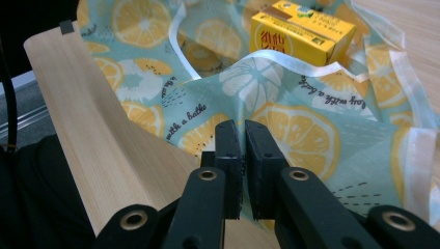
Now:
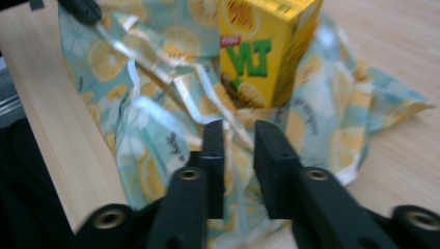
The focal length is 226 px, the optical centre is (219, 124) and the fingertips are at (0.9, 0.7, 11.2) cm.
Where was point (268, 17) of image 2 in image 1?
[303, 46]
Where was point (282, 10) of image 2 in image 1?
[317, 43]
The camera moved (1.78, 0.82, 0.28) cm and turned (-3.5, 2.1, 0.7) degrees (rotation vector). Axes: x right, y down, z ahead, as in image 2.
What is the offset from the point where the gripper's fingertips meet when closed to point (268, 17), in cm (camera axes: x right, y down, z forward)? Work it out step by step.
Match in image 1: (303, 46)
Lens distortion: small
Corrected for the turn = (303, 46) rotated by (3.5, -2.1, -0.7) degrees = (294, 30)
Parallax in x = 294 - 268 = 26 px
Pixels from centre = 294 - 219 = 75 px
Depth = (focal length · move right - pixels from centre · move ahead) / parallax = (226 · 1.78 - 75 · 0.28) / 26 = (402.28 - 21) / 26 = 381.28 / 26 = 14.7 cm
Right of the camera = (x - centre x) · depth / focal length = (268 - 219) · 14.7 / 226 = 3.2 cm
Down from the camera = (y - centre y) · depth / focal length = (17 - 124) · 14.7 / 226 = -7.0 cm
From the fingertips = (right, down, depth) - fingertips = (3.2, -7.0, 14.7) - (0.9, 0.7, 11.2) = (2.3, -7.7, 3.5) cm
Between the fingers? no
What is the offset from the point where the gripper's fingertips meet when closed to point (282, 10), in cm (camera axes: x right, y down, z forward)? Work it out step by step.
Match in image 1: (317, 43)
Lens distortion: small
Corrected for the turn = (317, 43) rotated by (3.5, -2.1, -0.7) degrees = (308, 27)
Parallax in x = 308 - 282 = 26 px
Pixels from centre = 308 - 219 = 89 px
Depth = (focal length · move right - pixels from centre · move ahead) / parallax = (226 · 1.78 - 89 · 0.28) / 26 = (402.28 - 24.92) / 26 = 377.36 / 26 = 14.5 cm
Right of the camera = (x - centre x) · depth / focal length = (282 - 219) · 14.5 / 226 = 4.0 cm
Down from the camera = (y - centre y) · depth / focal length = (10 - 124) · 14.5 / 226 = -7.3 cm
From the fingertips = (right, down, depth) - fingertips = (4.0, -7.3, 14.5) - (0.9, 0.7, 11.2) = (3.1, -8.0, 3.3) cm
Between the fingers? no
